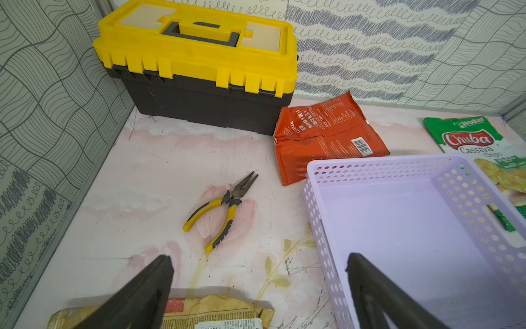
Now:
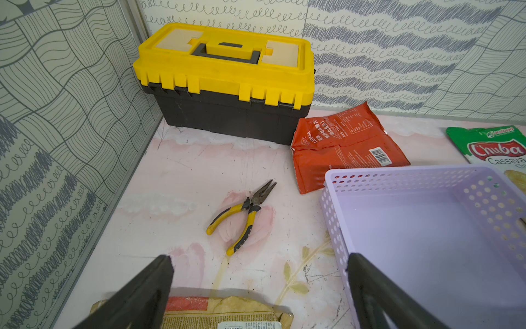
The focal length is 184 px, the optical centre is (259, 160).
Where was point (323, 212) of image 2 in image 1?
[305, 203]
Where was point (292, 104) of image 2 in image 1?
[273, 92]
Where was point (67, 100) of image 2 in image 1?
[9, 82]
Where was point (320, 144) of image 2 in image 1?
[303, 134]
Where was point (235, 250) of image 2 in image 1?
[214, 246]
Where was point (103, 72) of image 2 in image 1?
[58, 51]
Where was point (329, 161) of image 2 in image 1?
[312, 152]
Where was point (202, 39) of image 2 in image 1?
[174, 17]
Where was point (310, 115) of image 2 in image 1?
[293, 104]
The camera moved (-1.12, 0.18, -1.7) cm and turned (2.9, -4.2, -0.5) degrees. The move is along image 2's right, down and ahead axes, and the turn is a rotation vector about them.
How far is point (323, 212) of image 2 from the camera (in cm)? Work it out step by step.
Match in image 1: (305, 203)
Lens distortion: small
With the camera's turn undone = (305, 203) rotated by (-2.9, 4.2, 0.5) degrees = (320, 214)
Parallax in x = 320 - 323 = -3 px, too small to triangulate
Depth by eye ~ 35.8 cm
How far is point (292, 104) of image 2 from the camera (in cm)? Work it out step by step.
Match in image 1: (273, 92)
Lens distortion: small
With the camera's turn undone = (273, 92) rotated by (-2.9, 4.2, 0.5) degrees = (287, 102)
Parallax in x = 287 - 292 = -5 px, too small to triangulate
Depth by eye ~ 34.4 cm
